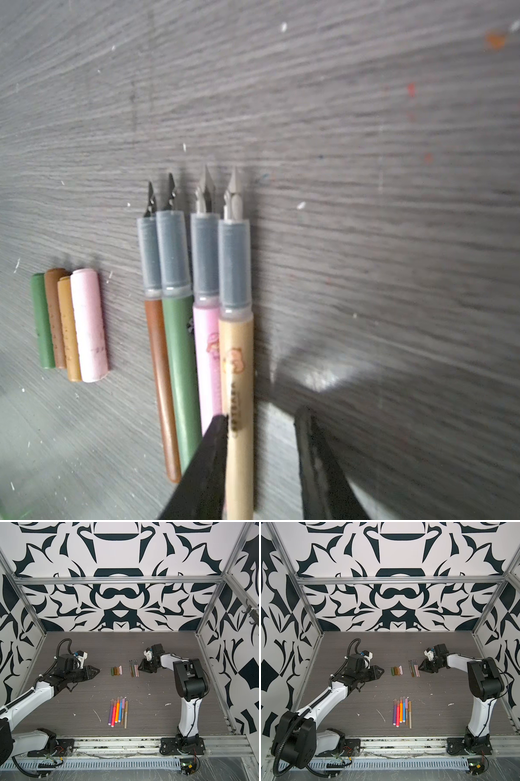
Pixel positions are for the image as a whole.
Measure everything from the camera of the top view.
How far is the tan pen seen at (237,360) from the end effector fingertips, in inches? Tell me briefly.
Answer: 0.9 inches.
